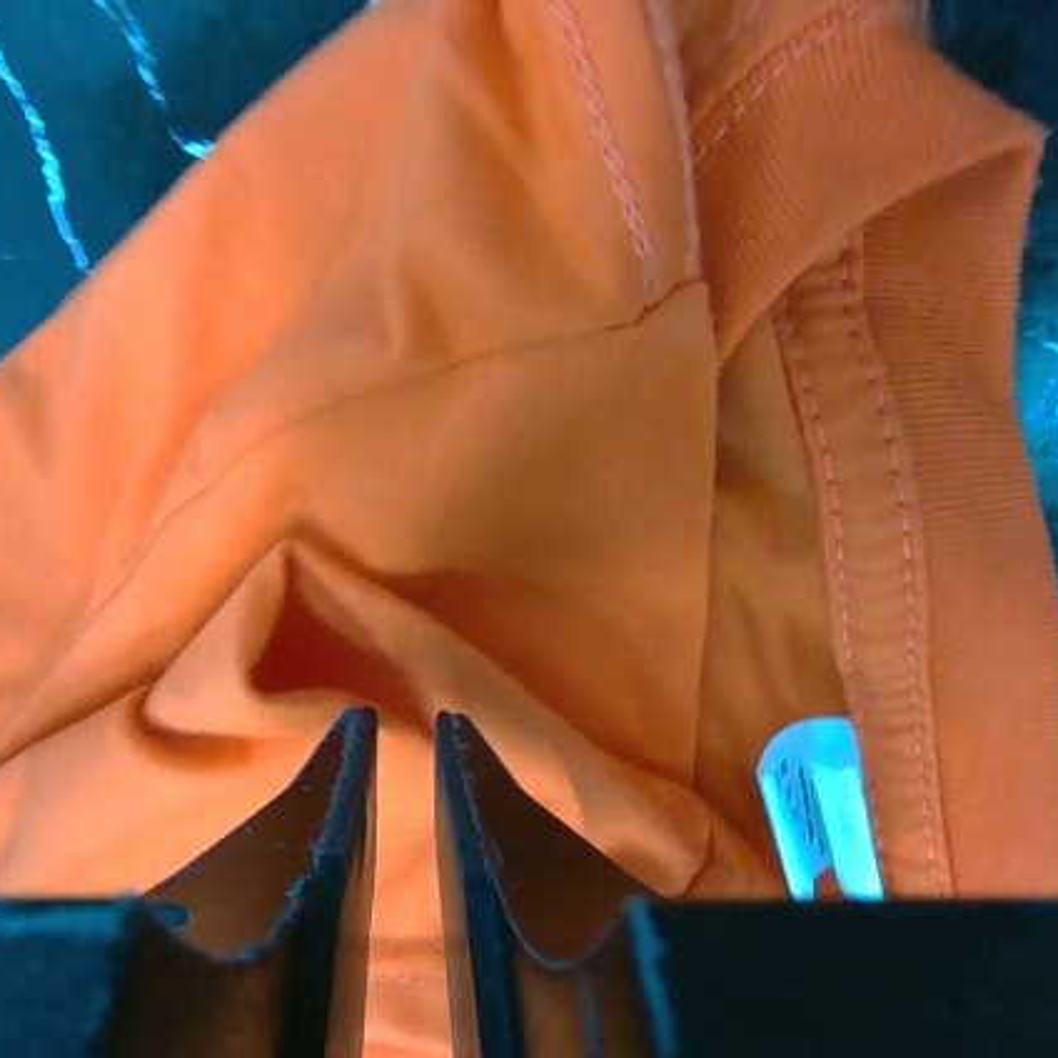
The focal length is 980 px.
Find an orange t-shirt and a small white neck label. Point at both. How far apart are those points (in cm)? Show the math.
Orange t-shirt: at (545, 388), depth ≈ 12.7 cm
Small white neck label: at (812, 772), depth ≈ 14.4 cm
Offset across the image ≈ 6.8 cm
Depth offset = 14.4 - 12.7 = 1.7 cm
Total distance = √(offset across the image² + depth offset²) = √(6.8² + 1.7²) = 7.0 cm
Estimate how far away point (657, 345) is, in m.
0.120
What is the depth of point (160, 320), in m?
0.151
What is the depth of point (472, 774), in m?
0.116
